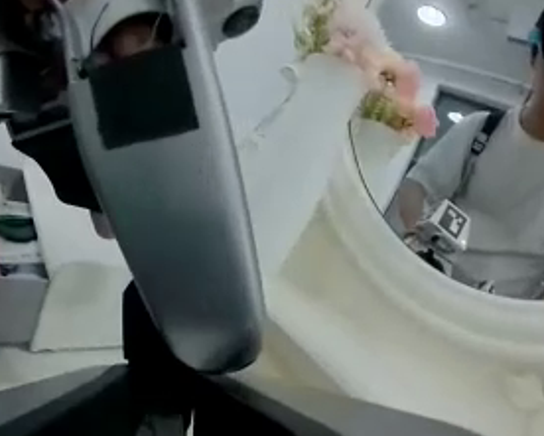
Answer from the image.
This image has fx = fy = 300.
Quick one: depth of the spot at pixel 89,36 in m? Digits only. 0.064
Estimate how far from the lens the spot at pixel 60,371 is. Use m. Digits only. 0.159
What's the depth to the spot at pixel 186,210 in m? Digits only. 0.078
Can you tell if the spot at pixel 83,83 is closer to the camera than the spot at pixel 30,218? Yes
Which of these two is further from the camera: the spot at pixel 4,44, the spot at pixel 357,296? spot at pixel 357,296
Please determine how far apart the spot at pixel 89,36 and the spot at pixel 357,296 are. Use m. Digits only. 0.339
